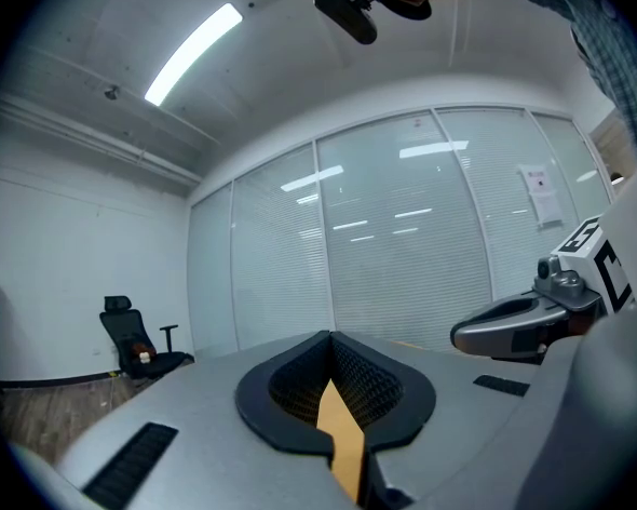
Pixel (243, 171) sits 1576 millimeters from the camera.
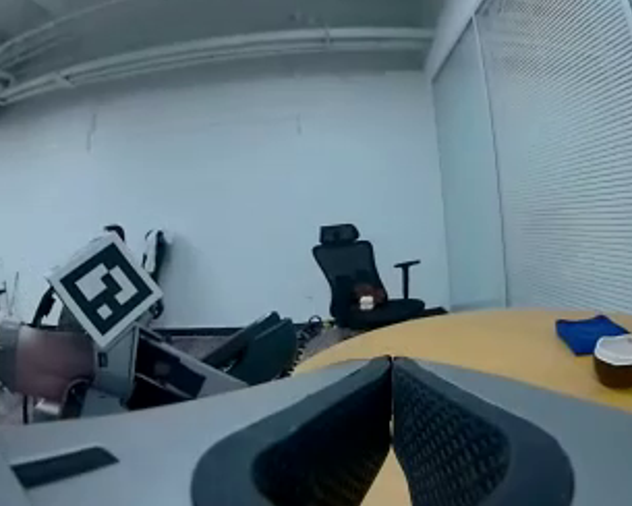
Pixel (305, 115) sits 2719 millimeters from the camera.
